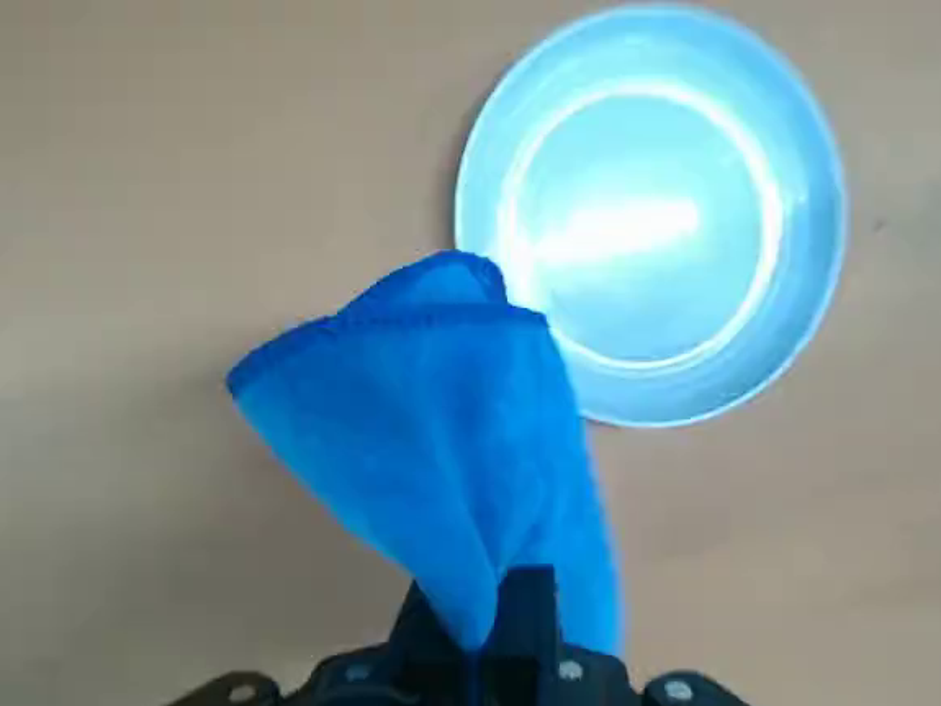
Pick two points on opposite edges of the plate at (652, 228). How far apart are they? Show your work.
True size ~ 19.7 cm
Edges: (538, 43), (786, 369)
Size in the image = sqrt((786 - 538)**2 + (369 - 43)**2) = 410 px
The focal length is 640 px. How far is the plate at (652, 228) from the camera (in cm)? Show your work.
Depth = focal length * true size / size in the image = 640 * 19.7 / 410 = 30.8 cm
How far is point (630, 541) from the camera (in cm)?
35.0
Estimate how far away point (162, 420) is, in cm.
29.7
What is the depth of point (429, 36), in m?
0.297
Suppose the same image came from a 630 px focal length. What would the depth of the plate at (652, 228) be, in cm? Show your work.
Depth = focal length * true size / size in the image = 630 * 19.7 / 410 = 30.3 cm
